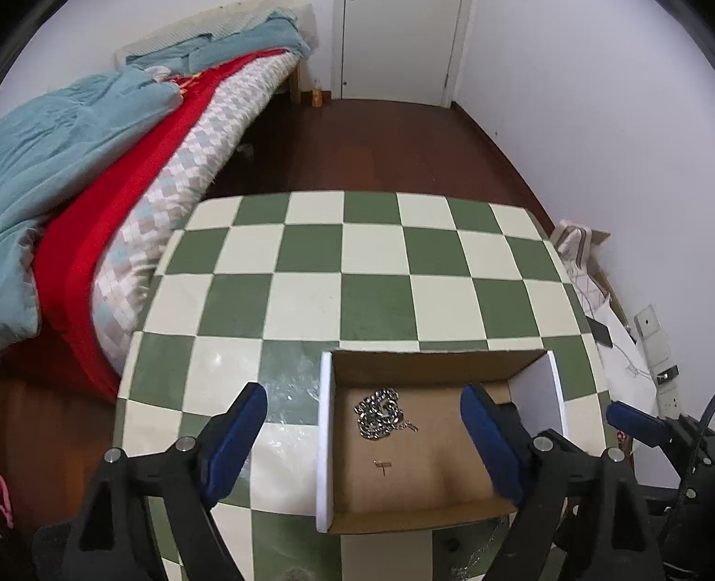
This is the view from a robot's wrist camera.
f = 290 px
**How do pixel (574, 265) and pixel (446, 302) compare, which is closer to the camera?**
pixel (446, 302)

**Given pixel (467, 129) and pixel (564, 257), return the one farther from the camera.**
pixel (467, 129)

**closer to camera: pixel (344, 373) or pixel (399, 148)?**
pixel (344, 373)

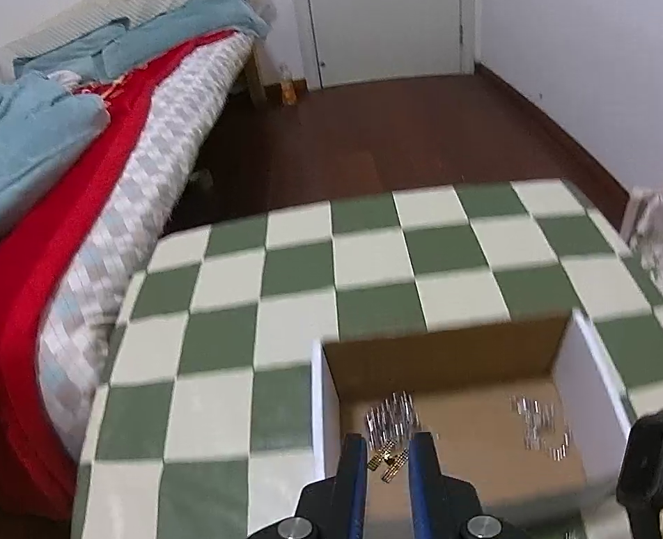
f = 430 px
**How do pixel (260, 456) and pixel (366, 324) compare, which is closer to the camera?**
pixel (260, 456)

**Given pixel (307, 423) and pixel (102, 63), return the one farther from the camera.**
pixel (102, 63)

**closer to camera: pixel (476, 533) or pixel (224, 285)?**
pixel (476, 533)

